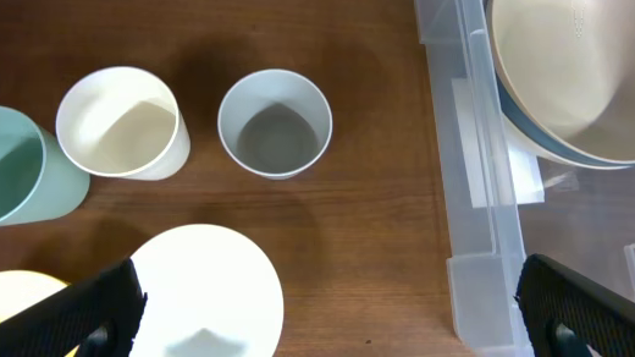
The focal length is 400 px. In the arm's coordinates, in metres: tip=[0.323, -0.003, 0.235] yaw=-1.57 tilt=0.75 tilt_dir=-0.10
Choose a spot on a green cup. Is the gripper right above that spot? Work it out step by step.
Green cup: at (14, 184)
Going straight down, the gripper lands at: (304, 261)
Offset right in the picture ≈ -0.231 m
Offset up in the picture ≈ 0.056 m
Picture right, in the arm's axes = (cos(yaw), sin(yaw)) = (cos(-1.57), sin(-1.57)) = (0.001, -1.000)
Picture up, in the arm's axes = (-sin(yaw), cos(yaw)) = (1.000, 0.001)
Move = offset right × picture right + offset up × picture up = -0.231 × (0.001, -1.000) + 0.056 × (1.000, 0.001) = (0.056, 0.231) m
New position = tip + move = (0.323, -0.003) + (0.056, 0.231) = (0.379, 0.228) m
Length of the move = √(0.056² + 0.231²) = 0.238 m
Lined up (within 0.02 m)? 0.238 ≥ 0.02, so no
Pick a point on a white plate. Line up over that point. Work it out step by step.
White plate: at (206, 273)
Going straight down, the gripper lands at: (304, 261)
Offset right in the picture ≈ -0.076 m
Offset up in the picture ≈ -0.010 m
Picture right, in the arm's axes = (cos(yaw), sin(yaw)) = (cos(-1.57), sin(-1.57)) = (0.001, -1.000)
Picture up, in the arm's axes = (-sin(yaw), cos(yaw)) = (1.000, 0.001)
Move = offset right × picture right + offset up × picture up = -0.076 × (0.001, -1.000) + (-0.010) × (1.000, 0.001) = (-0.010, 0.076) m
New position = tip + move = (0.323, -0.003) + (-0.010, 0.076) = (0.313, 0.073) m
Length of the move = √((-0.010)² + 0.076²) = 0.077 m
Already lined up (within 0.02 m)? 0.077 ≥ 0.02, so no
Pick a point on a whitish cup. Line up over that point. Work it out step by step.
Whitish cup: at (122, 136)
Going straight down, the gripper lands at: (304, 261)
Offset right in the picture ≈ -0.152 m
Offset up in the picture ≈ 0.097 m
Picture right, in the arm's axes = (cos(yaw), sin(yaw)) = (cos(-1.57), sin(-1.57)) = (0.001, -1.000)
Picture up, in the arm's axes = (-sin(yaw), cos(yaw)) = (1.000, 0.001)
Move = offset right × picture right + offset up × picture up = -0.152 × (0.001, -1.000) + 0.097 × (1.000, 0.001) = (0.097, 0.152) m
New position = tip + move = (0.323, -0.003) + (0.097, 0.152) = (0.420, 0.149) m
Length of the move = √(0.097² + 0.152²) = 0.180 m
Already lined up (within 0.02 m)? 0.180 ≥ 0.02, so no
